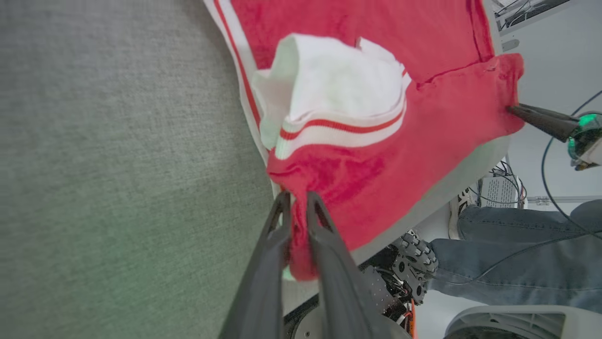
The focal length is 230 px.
Would pixel (110, 138) be farther from the viewpoint than pixel (210, 193)? Reply YES or NO. NO
Straight-line distance, pixel (110, 138) to pixel (71, 84) in mm? Just the number. 27
What is the Euclidean distance between pixel (123, 174) and pixel (186, 217) in mm? Just the number. 34
What's the camera's distance to pixel (186, 217) in mm? Just the number. 118
Along the viewing direction, how far away is pixel (228, 118) in mm? Just the number. 127
